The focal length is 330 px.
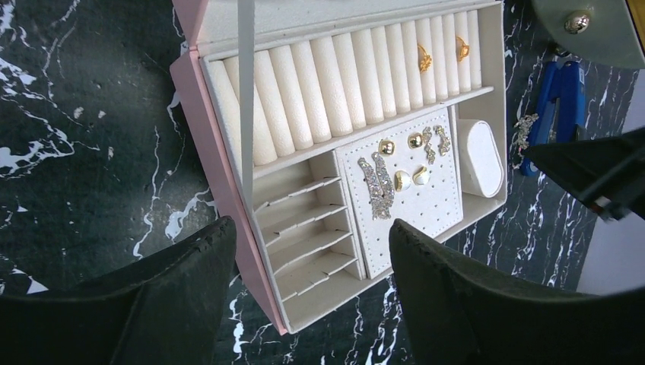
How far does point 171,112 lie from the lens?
0.719 ft

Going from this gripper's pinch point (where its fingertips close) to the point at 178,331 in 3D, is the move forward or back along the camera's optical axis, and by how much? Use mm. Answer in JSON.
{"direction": "back", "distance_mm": 62}

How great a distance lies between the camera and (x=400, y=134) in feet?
0.74

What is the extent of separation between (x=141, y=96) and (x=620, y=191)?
40.7 cm

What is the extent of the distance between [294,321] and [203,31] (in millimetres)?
168

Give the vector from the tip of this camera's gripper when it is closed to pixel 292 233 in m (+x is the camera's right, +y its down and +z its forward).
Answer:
(-0.013, 0.012, 0.056)

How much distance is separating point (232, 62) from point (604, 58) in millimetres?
442

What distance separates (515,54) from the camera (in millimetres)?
395

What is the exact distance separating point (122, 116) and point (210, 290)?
0.489 feet

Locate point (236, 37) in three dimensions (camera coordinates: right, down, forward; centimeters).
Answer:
(-3.8, -7.1, 15.6)

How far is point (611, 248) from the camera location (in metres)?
0.62

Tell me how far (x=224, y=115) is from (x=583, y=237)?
72.3cm

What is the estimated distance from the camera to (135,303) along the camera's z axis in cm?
6.7

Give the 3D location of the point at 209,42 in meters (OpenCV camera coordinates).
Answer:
(-0.049, -0.066, 0.150)

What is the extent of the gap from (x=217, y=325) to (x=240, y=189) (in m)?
0.07

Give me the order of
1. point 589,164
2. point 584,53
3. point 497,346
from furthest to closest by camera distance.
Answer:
point 584,53 > point 589,164 > point 497,346

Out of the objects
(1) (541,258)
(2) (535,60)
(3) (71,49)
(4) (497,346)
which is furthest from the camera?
(1) (541,258)

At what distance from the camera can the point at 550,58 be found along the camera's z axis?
17.06 inches

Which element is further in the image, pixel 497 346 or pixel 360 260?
pixel 360 260

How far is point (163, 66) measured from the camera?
0.693 feet

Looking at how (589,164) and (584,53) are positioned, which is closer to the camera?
(589,164)

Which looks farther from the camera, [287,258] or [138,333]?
[287,258]

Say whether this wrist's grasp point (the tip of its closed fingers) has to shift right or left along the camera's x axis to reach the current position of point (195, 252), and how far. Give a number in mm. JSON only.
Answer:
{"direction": "left", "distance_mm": 35}

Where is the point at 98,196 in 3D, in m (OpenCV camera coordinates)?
(-0.139, 0.007, 0.208)

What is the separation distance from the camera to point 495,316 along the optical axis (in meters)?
0.06

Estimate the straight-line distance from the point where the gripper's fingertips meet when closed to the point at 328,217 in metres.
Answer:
0.07

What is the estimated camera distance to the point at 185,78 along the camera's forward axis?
0.19 m
